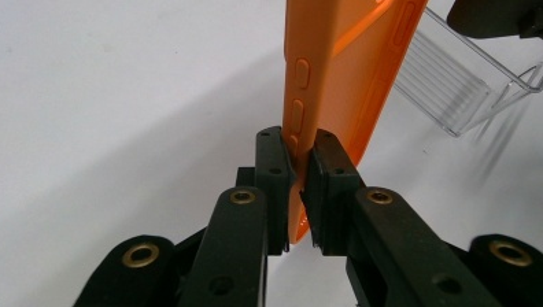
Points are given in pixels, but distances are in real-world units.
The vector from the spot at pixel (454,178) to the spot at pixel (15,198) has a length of 32 centimeters.
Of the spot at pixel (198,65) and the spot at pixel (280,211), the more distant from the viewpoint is the spot at pixel (198,65).
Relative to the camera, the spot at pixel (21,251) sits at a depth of 17 centimeters.
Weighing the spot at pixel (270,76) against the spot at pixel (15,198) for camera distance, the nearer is the spot at pixel (15,198).
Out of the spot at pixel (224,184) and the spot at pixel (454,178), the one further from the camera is the spot at pixel (454,178).
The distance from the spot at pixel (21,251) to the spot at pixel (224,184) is 12 centimeters.
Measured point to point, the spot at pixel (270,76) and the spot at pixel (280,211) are 20 centimeters apart.
